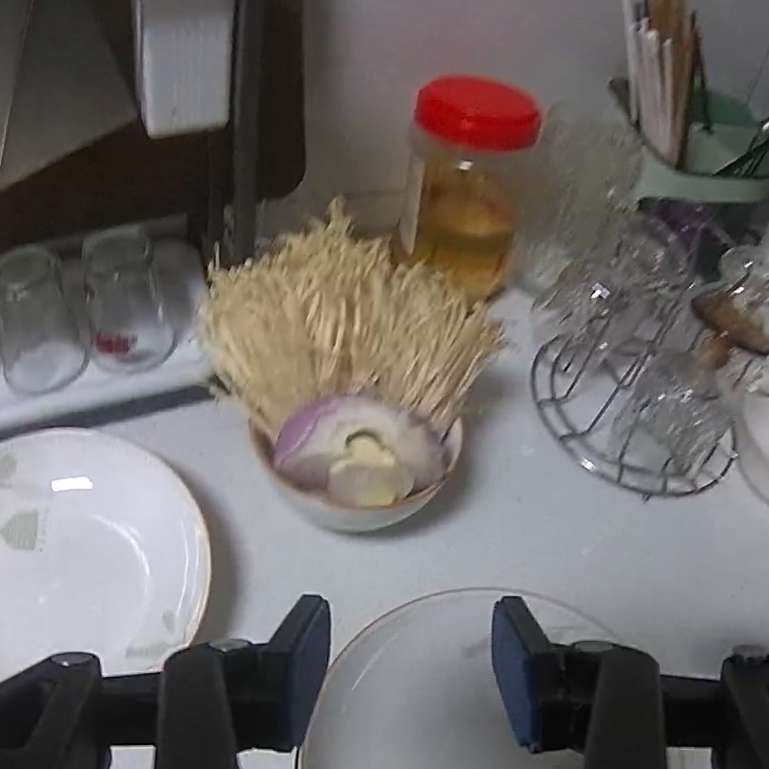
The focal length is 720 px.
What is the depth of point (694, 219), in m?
0.487
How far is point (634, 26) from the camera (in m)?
0.439
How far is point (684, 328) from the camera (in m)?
0.431
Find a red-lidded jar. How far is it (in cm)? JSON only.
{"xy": [474, 132], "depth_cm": 46.8}
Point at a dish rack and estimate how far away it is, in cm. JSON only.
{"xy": [176, 392], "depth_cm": 46.8}
